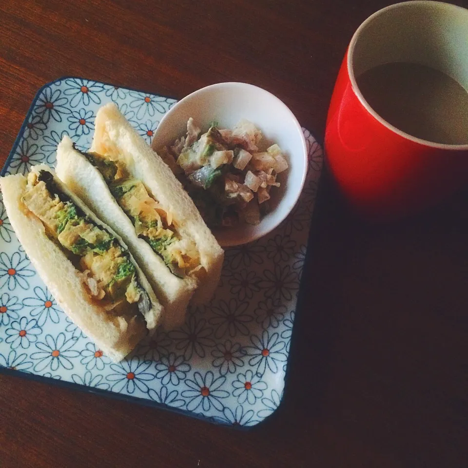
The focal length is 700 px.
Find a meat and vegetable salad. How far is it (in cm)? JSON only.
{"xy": [226, 171], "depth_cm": 41.6}
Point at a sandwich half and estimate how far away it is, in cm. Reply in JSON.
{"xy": [146, 211], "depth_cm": 39.6}
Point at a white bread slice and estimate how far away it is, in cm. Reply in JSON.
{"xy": [161, 190], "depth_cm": 39.8}
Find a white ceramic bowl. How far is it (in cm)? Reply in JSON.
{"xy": [263, 119], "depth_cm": 44.4}
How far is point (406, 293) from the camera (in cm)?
42.9
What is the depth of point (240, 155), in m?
0.417
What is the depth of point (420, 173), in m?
0.361
